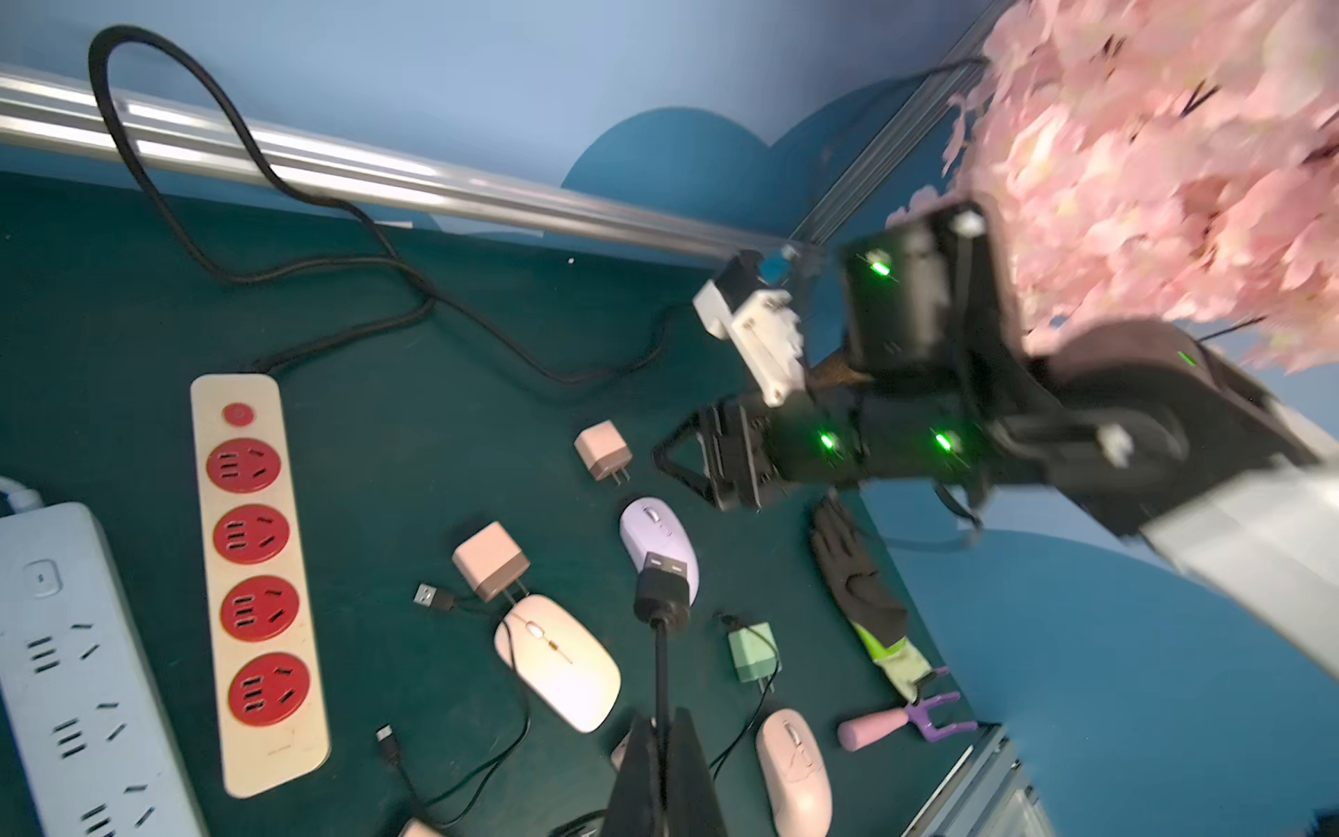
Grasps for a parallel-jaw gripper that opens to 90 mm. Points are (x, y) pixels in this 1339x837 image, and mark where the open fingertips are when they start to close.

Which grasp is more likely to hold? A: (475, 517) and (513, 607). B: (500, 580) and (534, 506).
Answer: A

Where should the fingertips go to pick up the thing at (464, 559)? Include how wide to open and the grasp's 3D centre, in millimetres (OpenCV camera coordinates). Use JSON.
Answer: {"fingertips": [[463, 529], [513, 600]], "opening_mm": 66, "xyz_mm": [-138, 83, 375]}

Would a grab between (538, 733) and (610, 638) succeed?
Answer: Yes

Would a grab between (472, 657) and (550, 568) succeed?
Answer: No

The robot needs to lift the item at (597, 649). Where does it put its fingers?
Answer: [[524, 709], [586, 621]]

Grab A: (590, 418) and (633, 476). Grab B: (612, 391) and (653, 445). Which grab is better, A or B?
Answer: A

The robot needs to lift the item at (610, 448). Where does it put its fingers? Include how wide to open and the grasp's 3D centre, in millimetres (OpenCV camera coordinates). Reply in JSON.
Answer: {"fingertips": [[567, 472], [629, 437]], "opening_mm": 85, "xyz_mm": [-61, 1, 470]}

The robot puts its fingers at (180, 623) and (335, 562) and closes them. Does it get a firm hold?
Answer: Yes

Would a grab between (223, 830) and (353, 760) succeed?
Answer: No

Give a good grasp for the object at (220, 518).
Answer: [[189, 581], [323, 552]]

